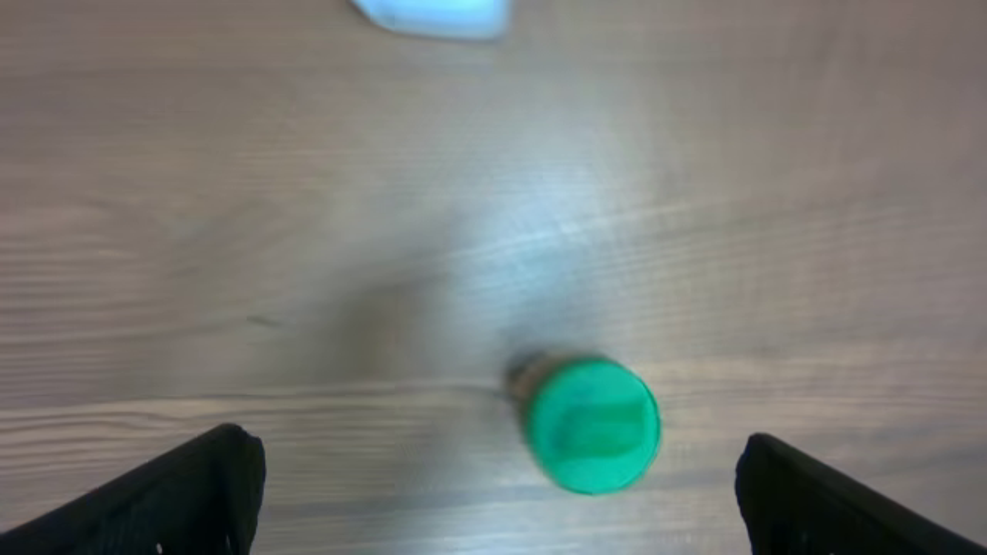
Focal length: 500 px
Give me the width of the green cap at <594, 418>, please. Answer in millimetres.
~67 mm
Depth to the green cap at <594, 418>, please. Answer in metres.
~0.245 m
